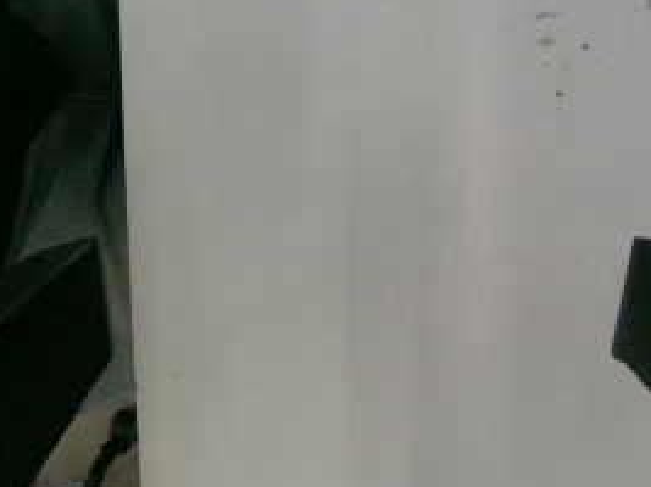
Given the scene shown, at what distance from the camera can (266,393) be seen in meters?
0.226

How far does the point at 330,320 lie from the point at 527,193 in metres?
0.095

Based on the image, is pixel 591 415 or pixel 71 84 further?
pixel 71 84

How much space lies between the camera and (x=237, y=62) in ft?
0.740

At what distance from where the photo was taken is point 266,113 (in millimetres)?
224

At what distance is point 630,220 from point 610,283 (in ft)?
0.085

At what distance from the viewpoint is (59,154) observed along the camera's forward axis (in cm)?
35.4

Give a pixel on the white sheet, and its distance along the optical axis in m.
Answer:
(381, 237), 0.220 m

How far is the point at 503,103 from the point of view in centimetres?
21.4

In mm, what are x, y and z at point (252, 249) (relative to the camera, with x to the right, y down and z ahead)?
(-31, 2, 226)

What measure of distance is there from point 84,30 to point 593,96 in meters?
0.340

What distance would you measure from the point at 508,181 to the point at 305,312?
0.098 metres

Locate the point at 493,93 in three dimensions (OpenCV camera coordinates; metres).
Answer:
(0.068, -0.061, 0.214)

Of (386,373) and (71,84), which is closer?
(386,373)

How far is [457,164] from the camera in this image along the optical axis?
0.216 metres

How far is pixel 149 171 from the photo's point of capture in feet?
0.756

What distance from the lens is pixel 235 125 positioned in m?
0.226
